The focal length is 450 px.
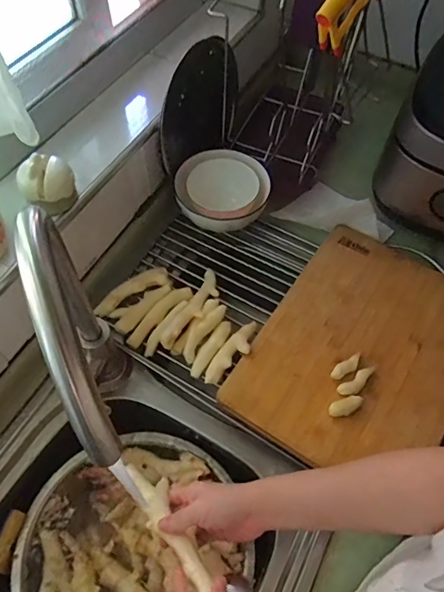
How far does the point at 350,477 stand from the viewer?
0.442 metres

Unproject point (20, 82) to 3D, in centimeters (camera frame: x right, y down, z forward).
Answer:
(-33.4, -35.3, 75.3)

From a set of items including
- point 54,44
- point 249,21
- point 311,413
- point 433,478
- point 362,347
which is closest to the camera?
point 433,478

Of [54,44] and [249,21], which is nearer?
[54,44]

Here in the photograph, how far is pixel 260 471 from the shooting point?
600 mm

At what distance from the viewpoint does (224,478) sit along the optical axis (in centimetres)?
63.1

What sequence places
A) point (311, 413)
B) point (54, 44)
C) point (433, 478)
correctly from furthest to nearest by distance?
1. point (54, 44)
2. point (311, 413)
3. point (433, 478)

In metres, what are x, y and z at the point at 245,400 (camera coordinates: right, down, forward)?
(0.031, 0.138, 0.594)

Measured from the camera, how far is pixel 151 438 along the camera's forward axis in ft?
2.167

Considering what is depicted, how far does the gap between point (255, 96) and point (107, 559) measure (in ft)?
2.783

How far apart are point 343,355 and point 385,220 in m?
0.290

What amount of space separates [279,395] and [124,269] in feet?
1.065

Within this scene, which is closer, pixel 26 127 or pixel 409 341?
pixel 26 127

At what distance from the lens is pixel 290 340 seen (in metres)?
0.658

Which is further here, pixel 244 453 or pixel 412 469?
pixel 244 453

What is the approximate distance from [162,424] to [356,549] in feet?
0.976

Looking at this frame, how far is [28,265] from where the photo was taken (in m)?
0.286

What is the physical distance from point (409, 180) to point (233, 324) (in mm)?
348

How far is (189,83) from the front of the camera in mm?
705

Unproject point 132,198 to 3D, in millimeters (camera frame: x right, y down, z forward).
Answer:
(-142, -153, 715)

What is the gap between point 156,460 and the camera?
0.645 metres

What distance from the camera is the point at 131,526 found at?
0.585 m

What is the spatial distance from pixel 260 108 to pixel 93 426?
81.5cm
